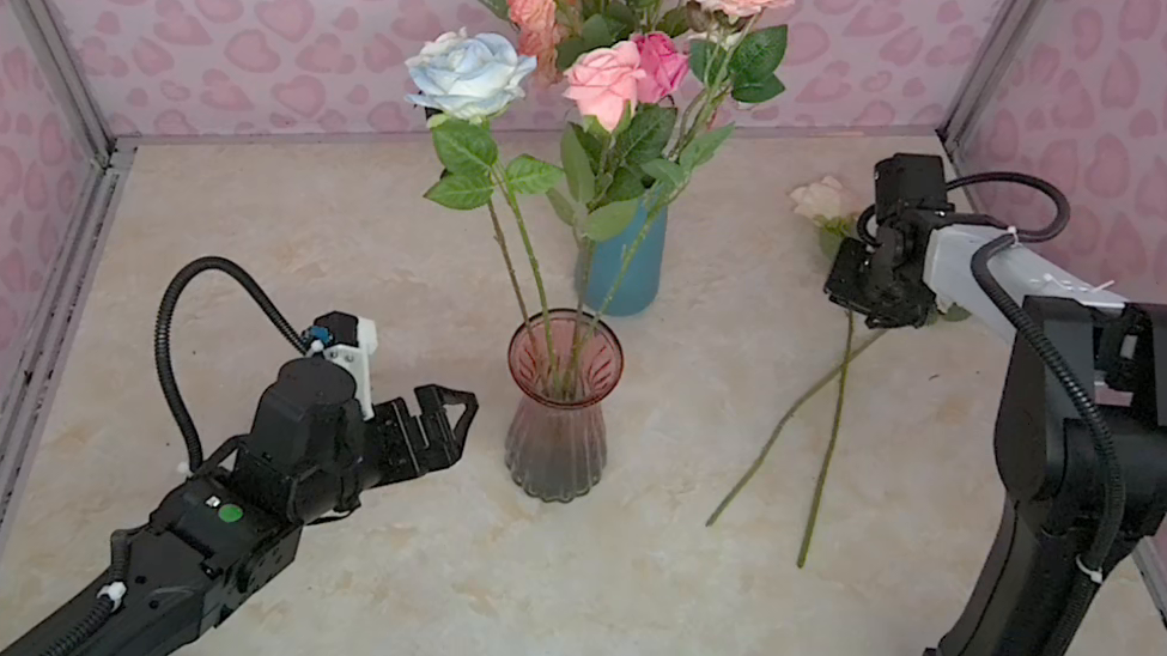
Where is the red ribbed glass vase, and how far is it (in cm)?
(563, 364), 82.3 cm
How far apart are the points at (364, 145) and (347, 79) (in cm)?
9.7
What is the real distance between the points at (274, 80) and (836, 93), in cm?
75.9
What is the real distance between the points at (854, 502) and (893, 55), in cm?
58.7
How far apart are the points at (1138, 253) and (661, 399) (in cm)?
52.3
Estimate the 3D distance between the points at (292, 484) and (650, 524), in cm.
42.8
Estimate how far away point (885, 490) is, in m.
0.910
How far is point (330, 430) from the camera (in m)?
0.627
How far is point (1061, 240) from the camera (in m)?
1.063
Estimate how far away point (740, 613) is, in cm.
83.9
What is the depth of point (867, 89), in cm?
121.5
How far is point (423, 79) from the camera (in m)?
0.643
